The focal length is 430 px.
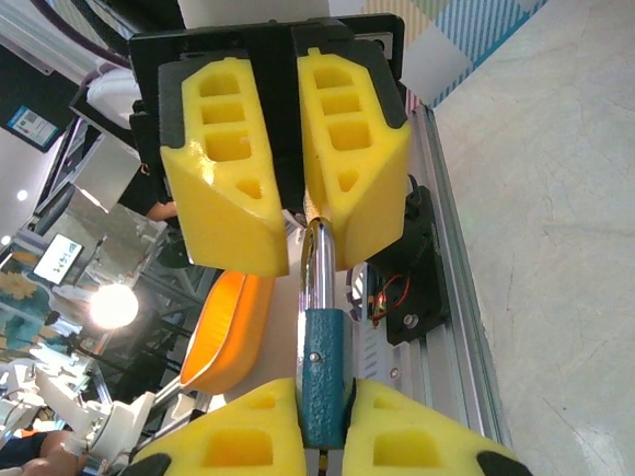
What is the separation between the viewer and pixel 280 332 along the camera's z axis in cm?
63.5

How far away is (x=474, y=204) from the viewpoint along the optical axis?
428 millimetres

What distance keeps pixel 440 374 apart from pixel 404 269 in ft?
0.398

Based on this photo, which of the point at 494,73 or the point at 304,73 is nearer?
the point at 304,73

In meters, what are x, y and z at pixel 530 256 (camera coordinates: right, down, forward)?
(0.167, 0.015, 0.336)

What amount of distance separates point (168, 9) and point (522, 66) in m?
0.435

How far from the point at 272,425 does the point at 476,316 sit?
0.308 metres

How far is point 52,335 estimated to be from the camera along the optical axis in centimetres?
339.3

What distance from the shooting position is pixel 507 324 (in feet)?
1.045

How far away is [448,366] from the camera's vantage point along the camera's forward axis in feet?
1.114

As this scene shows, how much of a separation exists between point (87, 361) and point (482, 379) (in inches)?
111.39

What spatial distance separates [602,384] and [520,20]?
0.521 metres

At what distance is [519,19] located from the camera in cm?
58.1

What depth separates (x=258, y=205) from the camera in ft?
0.301

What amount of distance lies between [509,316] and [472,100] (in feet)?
1.079

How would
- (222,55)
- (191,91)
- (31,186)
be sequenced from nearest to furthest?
(191,91)
(222,55)
(31,186)

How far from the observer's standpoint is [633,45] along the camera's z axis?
0.367 metres

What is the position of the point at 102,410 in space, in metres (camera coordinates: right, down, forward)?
(-0.458, 0.368, 0.901)

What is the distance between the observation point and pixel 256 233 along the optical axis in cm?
9.3

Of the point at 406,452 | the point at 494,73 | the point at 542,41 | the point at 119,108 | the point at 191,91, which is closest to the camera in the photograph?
the point at 406,452

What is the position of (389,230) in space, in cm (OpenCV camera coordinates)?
(1.8, -0.2, 11.1)

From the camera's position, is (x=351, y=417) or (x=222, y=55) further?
(x=222, y=55)

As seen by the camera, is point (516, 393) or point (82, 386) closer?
point (516, 393)
